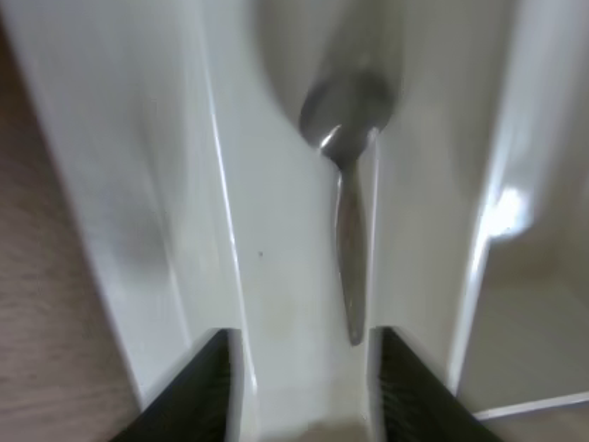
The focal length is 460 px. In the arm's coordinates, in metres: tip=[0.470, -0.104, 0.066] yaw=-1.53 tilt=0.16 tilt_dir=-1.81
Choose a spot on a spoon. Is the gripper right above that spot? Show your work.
Spoon: at (346, 109)
Where the gripper would land: (275, 185)
Offset right in the image ~ 0.023 m
Offset up in the image ~ 0.027 m
Image right, in the arm's axes = (cos(yaw), sin(yaw)) = (cos(-1.53), sin(-1.53)) = (0.041, -0.999)
Image up, in the arm's axes = (-sin(yaw), cos(yaw)) = (0.999, 0.041)
Move = offset right * image right + offset up * image up = 0.023 * (0.041, -0.999) + 0.027 * (0.999, 0.041) = (0.028, -0.022) m
Goal = tip + move = (0.470, -0.104) + (0.028, -0.022) = (0.498, -0.126) m
Distance to move = sqrt(0.028**2 + (-0.022)**2) = 0.036 m
Lined up (within 0.02 m)? 0.036 >= 0.02, so no
